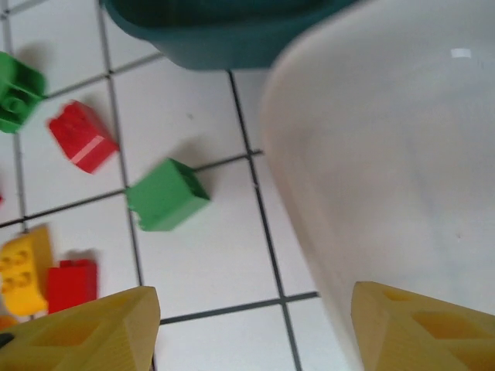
The end teal bin at x=202, y=34 sideways from the fingers: how far in centimetres? Return JSON. Positive means left.
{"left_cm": 2.7}
fingers to the white bin at x=379, y=110 how far
Answer in centimetres. Return JSON.
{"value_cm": 16.0}
What's the fingertip-to-target distance if the target is the green brick at x=168, y=195 in centimetres? Return JSON.
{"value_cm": 11.4}
How far ahead of your fingertips is the end teal bin at x=202, y=34, counting only the way the gripper faces in centimetres? Return JSON.
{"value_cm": 11.5}
